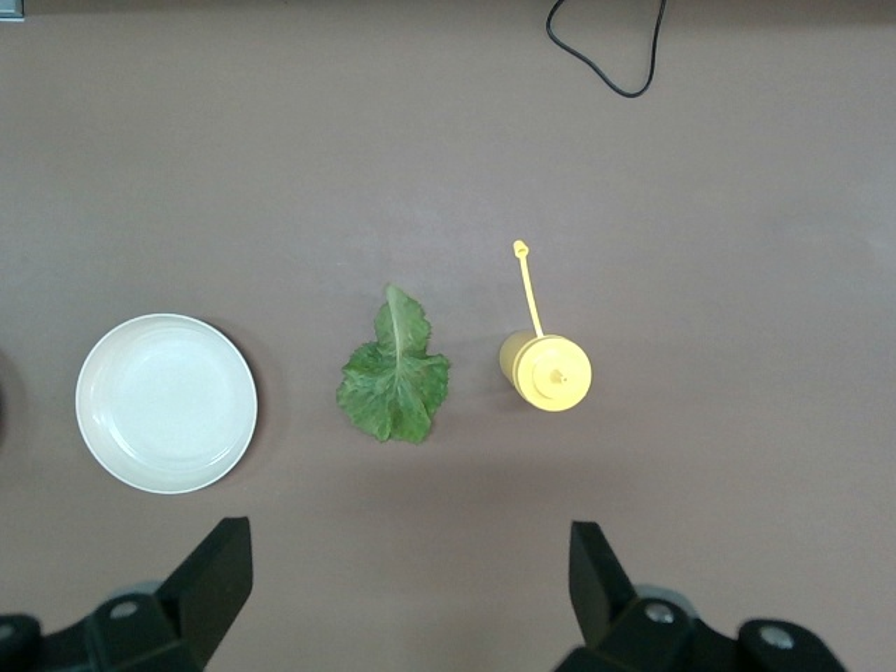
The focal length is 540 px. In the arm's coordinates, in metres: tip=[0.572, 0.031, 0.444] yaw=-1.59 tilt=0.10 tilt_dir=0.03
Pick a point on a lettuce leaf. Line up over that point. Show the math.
Lettuce leaf: pixel (394, 388)
Spot straight below the gripper: (440, 384)
Error right in the image ~ -0.050 m
Error up in the image ~ -0.002 m
Image right, in the arm's axes = (cos(yaw), sin(yaw)) = (cos(-1.59), sin(-1.59)) = (-0.019, -1.000)
Image up, in the arm's axes = (-sin(yaw), cos(yaw)) = (1.000, -0.019)
Move = error right * image right + error up * image up = -0.050 * (-0.019, -1.000) + (-0.002) * (1.000, -0.019) = (-0.001, 0.050) m
Goal = tip + move = (0.572, 0.031) + (-0.001, 0.050) = (0.571, 0.081) m
Distance to move = sqrt((-0.001)**2 + 0.050**2) = 0.050 m
Lined up already (within 0.02 m)? 0.050 >= 0.02, so no
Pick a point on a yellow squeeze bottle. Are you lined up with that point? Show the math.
Yellow squeeze bottle: pixel (549, 370)
Spot straight below the gripper: (440, 384)
Error right in the image ~ 0.091 m
Error up in the image ~ 0.028 m
Image right, in the arm's axes = (cos(yaw), sin(yaw)) = (cos(-1.59), sin(-1.59)) = (-0.019, -1.000)
Image up, in the arm's axes = (-sin(yaw), cos(yaw)) = (1.000, -0.019)
Move = error right * image right + error up * image up = 0.091 * (-0.019, -1.000) + 0.028 * (1.000, -0.019) = (0.026, -0.092) m
Goal = tip + move = (0.572, 0.031) + (0.026, -0.092) = (0.598, -0.061) m
Distance to move = sqrt(0.026**2 + (-0.092)**2) = 0.096 m
Lined up (within 0.02 m)? 0.096 >= 0.02, so no
